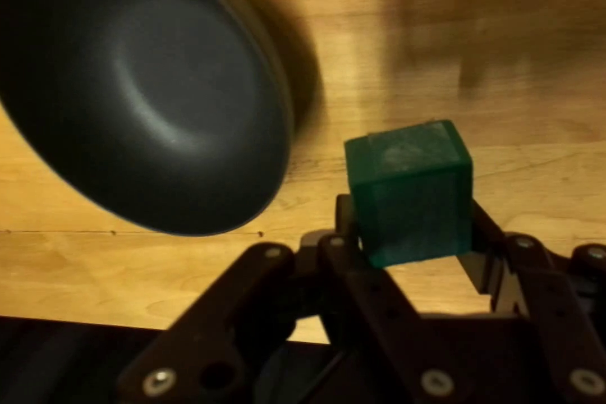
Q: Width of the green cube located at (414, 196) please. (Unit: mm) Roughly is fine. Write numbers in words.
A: Thirty-nine millimetres.
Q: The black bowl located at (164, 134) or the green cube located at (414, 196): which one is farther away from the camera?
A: The black bowl.
